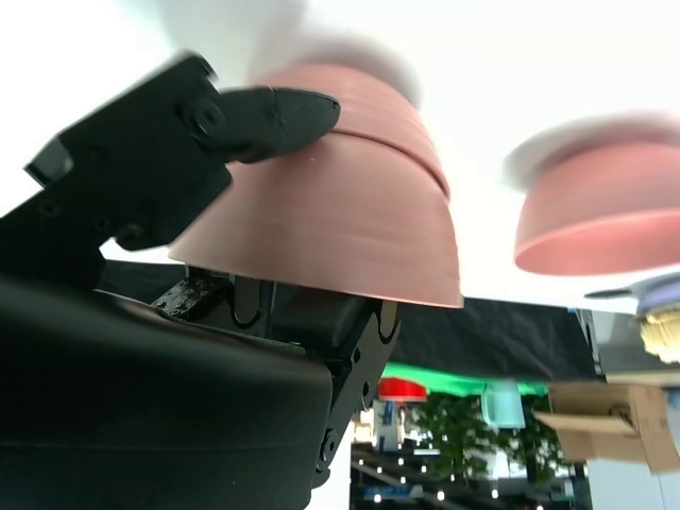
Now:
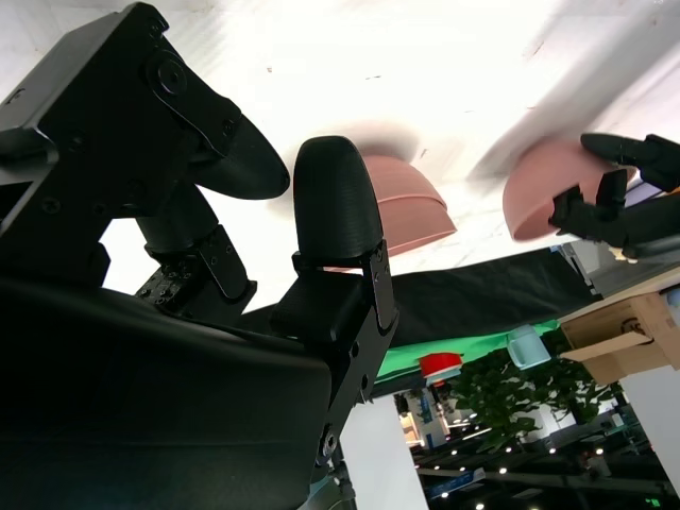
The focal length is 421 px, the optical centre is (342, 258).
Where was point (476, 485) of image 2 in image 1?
[411, 501]
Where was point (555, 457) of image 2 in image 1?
[496, 502]
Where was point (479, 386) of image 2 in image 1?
[445, 411]
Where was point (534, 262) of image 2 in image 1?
[544, 316]
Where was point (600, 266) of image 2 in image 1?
[611, 338]
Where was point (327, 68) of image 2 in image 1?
out of view
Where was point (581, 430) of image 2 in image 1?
[530, 488]
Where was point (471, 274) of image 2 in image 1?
[470, 306]
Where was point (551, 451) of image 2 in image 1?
[494, 494]
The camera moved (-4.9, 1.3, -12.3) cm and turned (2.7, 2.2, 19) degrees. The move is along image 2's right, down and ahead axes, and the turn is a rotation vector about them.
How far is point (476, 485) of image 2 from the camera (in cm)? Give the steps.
In image 1: (411, 501)
Lens distortion: small
Corrected for the turn = (411, 501) rotated by (-2.7, -2.2, -19) degrees = (476, 491)
Parallax in y = 491 - 485 = 6 px, too small to triangulate
Depth ~ 562.6 cm
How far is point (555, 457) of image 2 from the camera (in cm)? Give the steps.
In image 1: (496, 502)
Lens distortion: small
Corrected for the turn = (496, 502) rotated by (-2.7, -2.2, -19) degrees = (556, 462)
Parallax in y = 462 - 457 = 5 px, too small to triangulate
Depth ~ 512.5 cm
